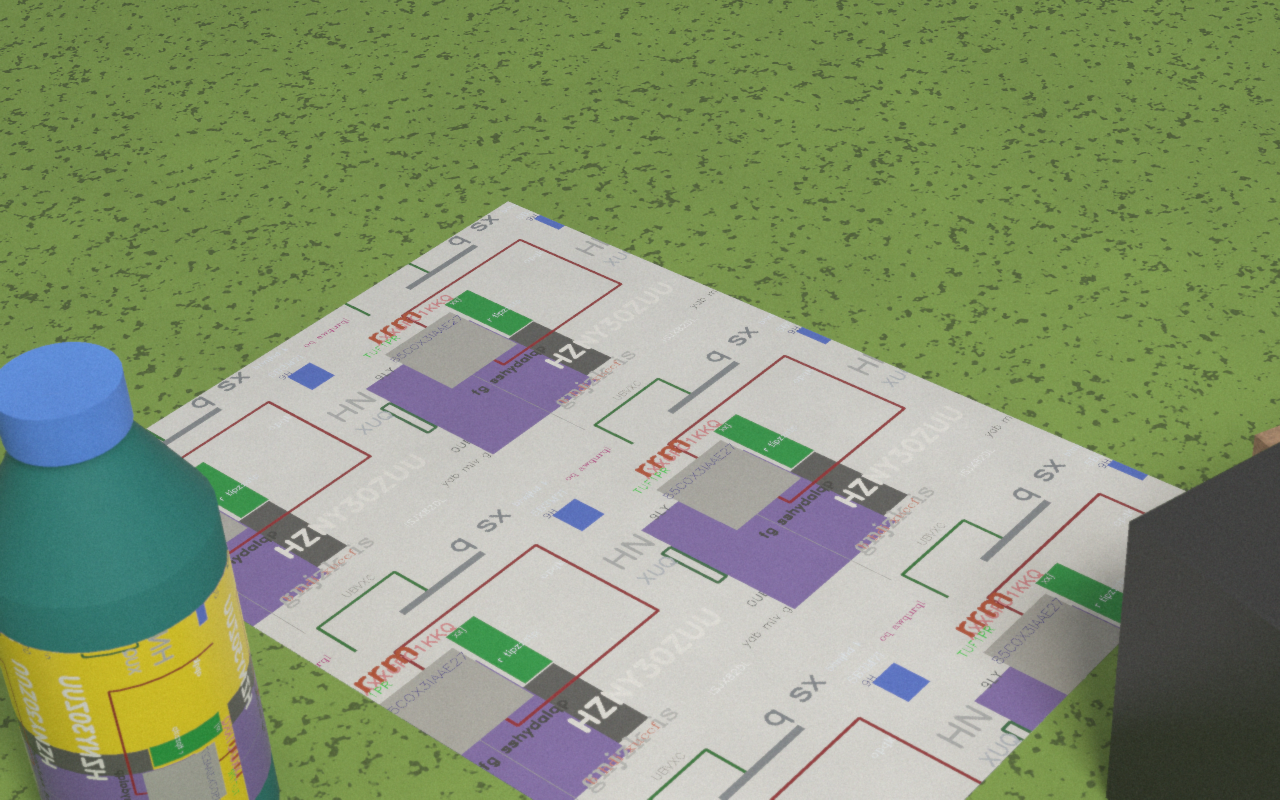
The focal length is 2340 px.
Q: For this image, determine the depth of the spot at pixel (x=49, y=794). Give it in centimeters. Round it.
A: 58
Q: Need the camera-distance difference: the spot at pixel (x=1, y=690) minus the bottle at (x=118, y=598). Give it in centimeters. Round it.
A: 12
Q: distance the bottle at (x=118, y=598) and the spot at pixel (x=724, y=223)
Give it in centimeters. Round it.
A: 35
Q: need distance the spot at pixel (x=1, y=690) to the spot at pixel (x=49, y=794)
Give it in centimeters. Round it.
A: 8
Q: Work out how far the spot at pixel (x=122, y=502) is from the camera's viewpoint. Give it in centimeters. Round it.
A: 53
